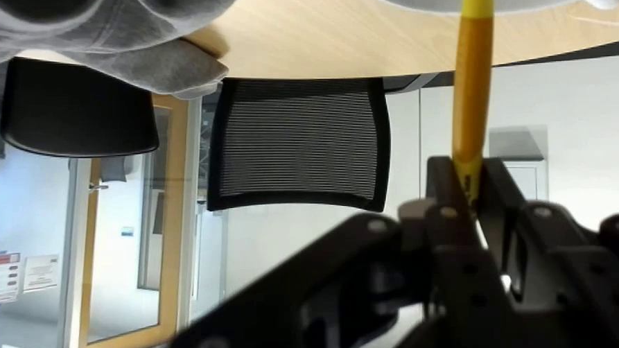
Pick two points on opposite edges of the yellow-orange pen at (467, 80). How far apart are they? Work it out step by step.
Real size ≈ 1.1 cm
Endpoints: (454, 79), (490, 82)
Size in pixels = √((490 - 454)² + (82 - 79)²) = 36 px
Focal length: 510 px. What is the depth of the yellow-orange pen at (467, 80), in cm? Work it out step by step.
Depth = focal length × real size / size in pixels = 510 × 1.1 / 36 = 15.6 cm
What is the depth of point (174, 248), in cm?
427.0
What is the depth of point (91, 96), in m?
1.441
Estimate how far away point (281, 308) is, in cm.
9.3
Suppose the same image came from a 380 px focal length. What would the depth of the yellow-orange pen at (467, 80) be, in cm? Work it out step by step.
Depth = focal length × real size / size in pixels = 380 × 1.1 / 36 = 11.6 cm
